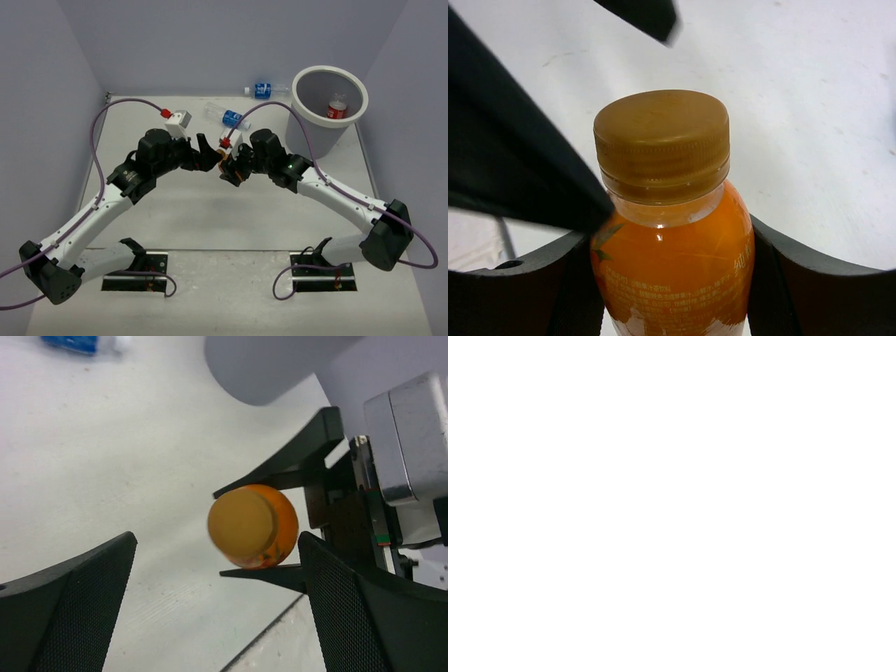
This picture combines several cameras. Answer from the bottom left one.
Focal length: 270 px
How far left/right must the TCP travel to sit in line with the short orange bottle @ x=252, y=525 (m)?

0.022 m to the right.

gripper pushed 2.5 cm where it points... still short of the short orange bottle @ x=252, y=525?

No.

